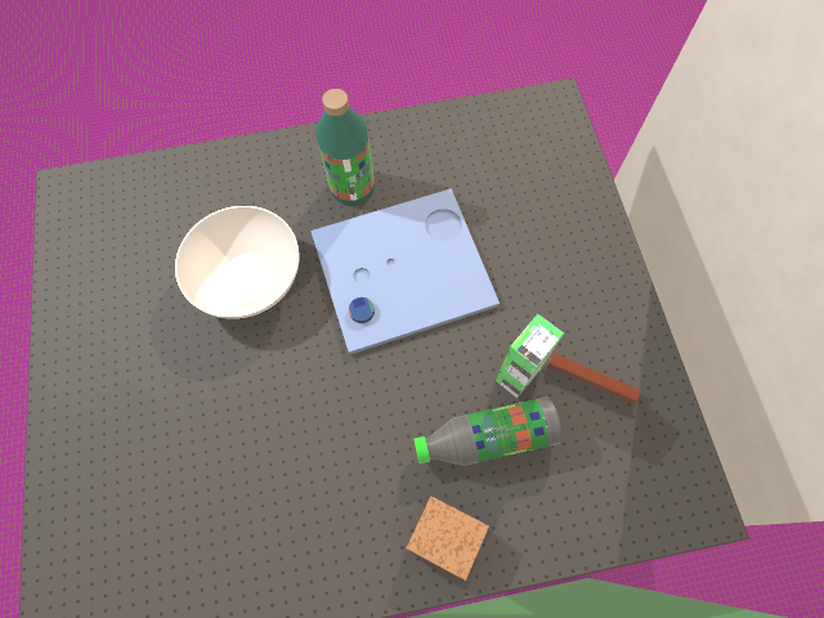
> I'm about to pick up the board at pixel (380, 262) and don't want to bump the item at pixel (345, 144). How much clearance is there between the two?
25 mm
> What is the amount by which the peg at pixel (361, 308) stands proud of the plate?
9 mm
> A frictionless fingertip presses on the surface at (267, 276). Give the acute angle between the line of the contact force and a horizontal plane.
88°
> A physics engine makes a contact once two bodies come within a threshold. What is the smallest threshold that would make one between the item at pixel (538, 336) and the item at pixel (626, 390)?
10 mm
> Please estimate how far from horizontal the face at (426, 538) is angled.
0°
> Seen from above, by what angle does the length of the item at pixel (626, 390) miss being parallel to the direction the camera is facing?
62°
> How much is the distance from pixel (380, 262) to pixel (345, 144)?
166 mm
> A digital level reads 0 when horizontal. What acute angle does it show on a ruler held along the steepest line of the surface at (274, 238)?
45°
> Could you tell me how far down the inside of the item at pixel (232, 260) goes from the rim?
53 mm
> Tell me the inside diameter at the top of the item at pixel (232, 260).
157 mm
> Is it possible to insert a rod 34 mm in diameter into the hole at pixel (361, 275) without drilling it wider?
No
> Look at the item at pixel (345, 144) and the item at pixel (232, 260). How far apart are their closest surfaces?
89 mm
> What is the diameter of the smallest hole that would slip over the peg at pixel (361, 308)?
34 mm
